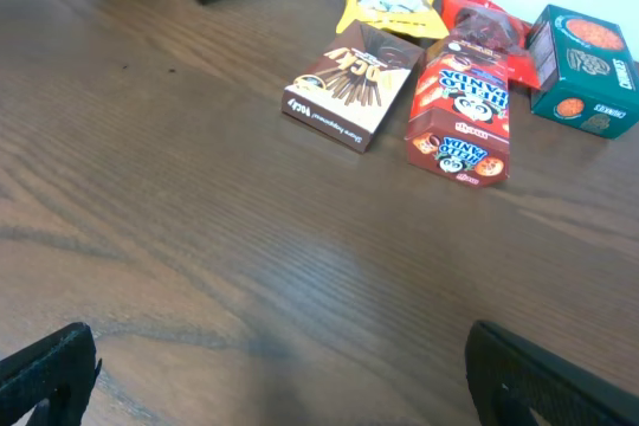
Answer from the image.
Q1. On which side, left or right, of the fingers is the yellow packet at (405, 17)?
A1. Right.

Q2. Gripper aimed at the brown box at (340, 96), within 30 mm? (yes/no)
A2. No.

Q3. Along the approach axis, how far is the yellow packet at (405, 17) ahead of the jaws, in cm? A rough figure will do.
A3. 37 cm.

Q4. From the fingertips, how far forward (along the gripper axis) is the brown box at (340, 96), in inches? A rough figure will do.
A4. 9 in.

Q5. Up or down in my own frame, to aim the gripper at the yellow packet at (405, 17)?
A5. Up.

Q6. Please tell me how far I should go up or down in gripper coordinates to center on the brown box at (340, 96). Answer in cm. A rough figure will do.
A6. 3 cm up.

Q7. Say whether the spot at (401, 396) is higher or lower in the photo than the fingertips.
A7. Lower.

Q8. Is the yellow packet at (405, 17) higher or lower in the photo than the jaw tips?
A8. Higher.

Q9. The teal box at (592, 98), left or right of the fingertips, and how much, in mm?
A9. 278 mm right.

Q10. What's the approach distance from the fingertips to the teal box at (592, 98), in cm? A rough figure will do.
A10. 28 cm.

